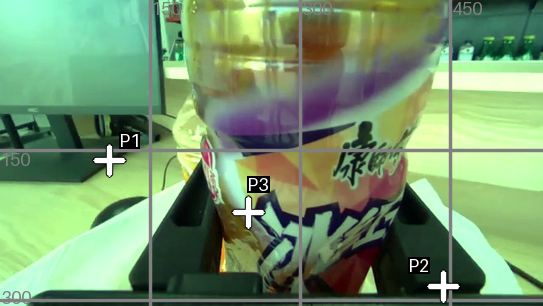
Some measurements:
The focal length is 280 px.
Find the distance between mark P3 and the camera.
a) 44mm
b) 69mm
b) 69mm
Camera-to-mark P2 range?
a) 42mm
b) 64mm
b) 64mm
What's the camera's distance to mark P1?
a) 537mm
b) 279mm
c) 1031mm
a) 537mm
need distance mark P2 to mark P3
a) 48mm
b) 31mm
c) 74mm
a) 48mm
